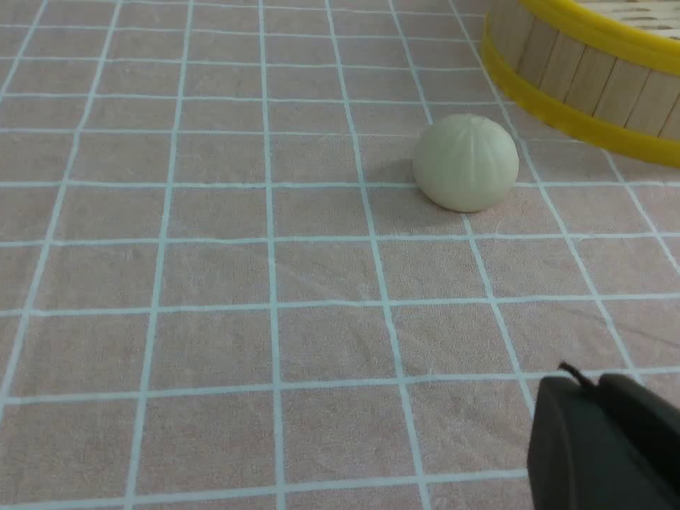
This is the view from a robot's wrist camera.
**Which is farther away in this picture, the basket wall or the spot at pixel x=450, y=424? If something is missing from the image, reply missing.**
The basket wall

